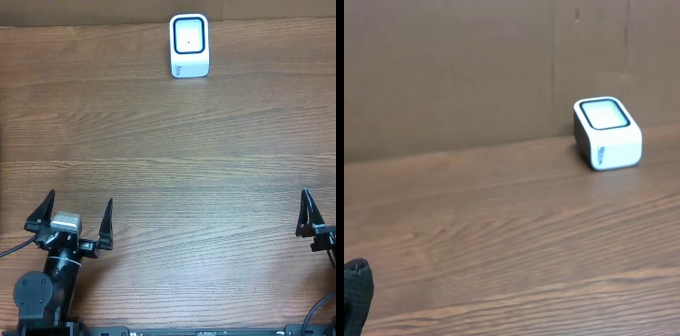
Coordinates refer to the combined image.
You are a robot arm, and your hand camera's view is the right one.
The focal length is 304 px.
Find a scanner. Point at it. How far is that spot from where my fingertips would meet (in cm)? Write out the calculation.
Where the fingertips would meet: pixel (523, 276), depth ≈ 9.5 cm
Scanner: pixel (608, 132), depth ≈ 49.5 cm
Ahead = object depth − fingertip depth = 49.5 − 9.5 = 40.0 cm
Right of the fingertips ≈ 13.5 cm
Down from the fingertips ≈ -9.2 cm
Total distance = √(ahead² + right² + down²) = √(40.0² + 13.5² + (-9.2)²) = 43.2 cm
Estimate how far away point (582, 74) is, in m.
0.607
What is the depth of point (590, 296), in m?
0.294
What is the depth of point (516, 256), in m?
0.348
